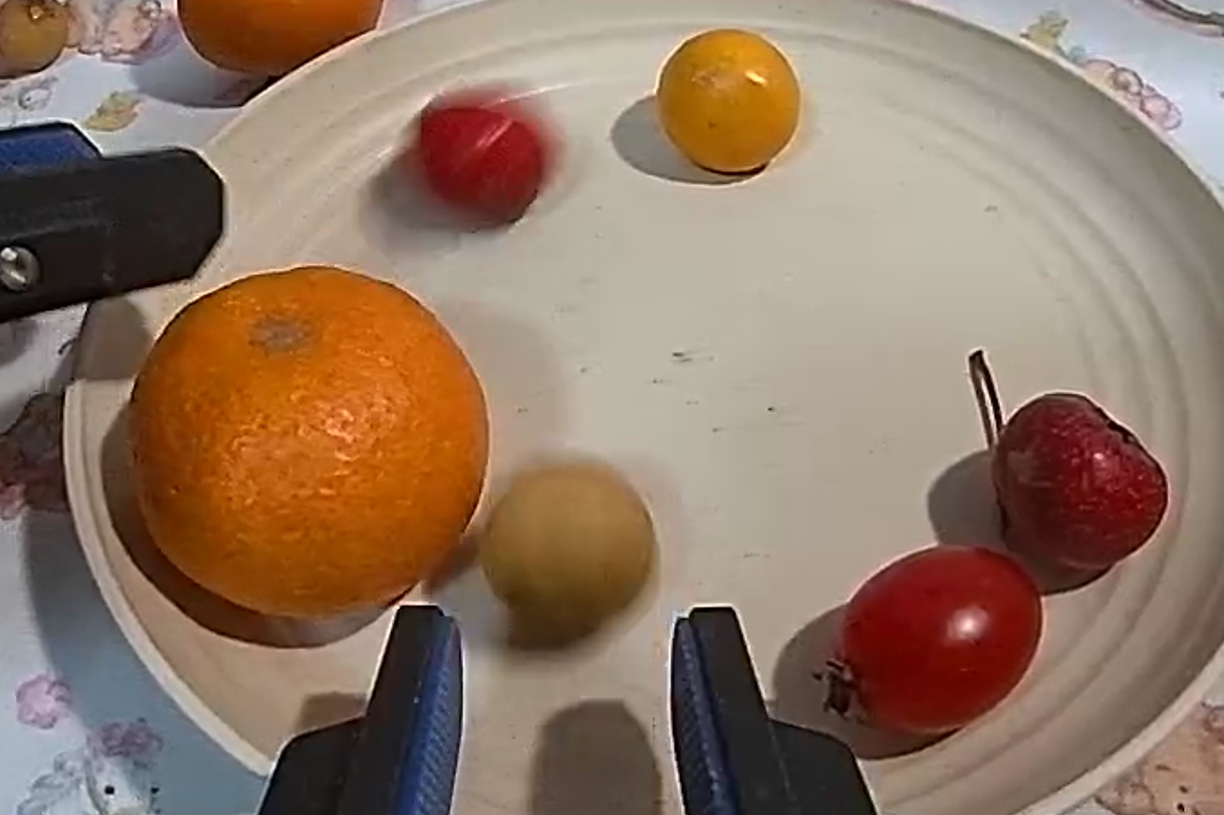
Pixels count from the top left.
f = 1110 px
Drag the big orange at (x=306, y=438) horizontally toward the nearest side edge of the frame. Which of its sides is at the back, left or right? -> Right.
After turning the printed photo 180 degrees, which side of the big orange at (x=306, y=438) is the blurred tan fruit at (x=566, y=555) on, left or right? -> Left.
